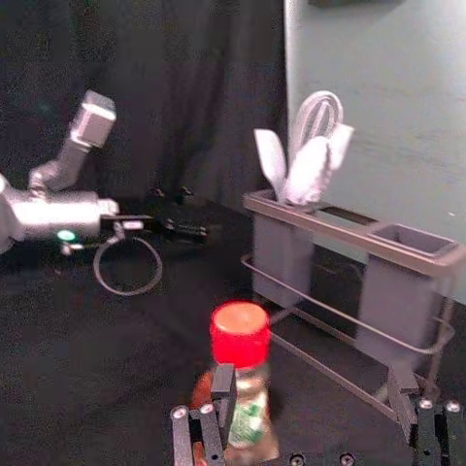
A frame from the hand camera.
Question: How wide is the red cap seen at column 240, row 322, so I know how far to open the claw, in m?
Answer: around 0.031 m

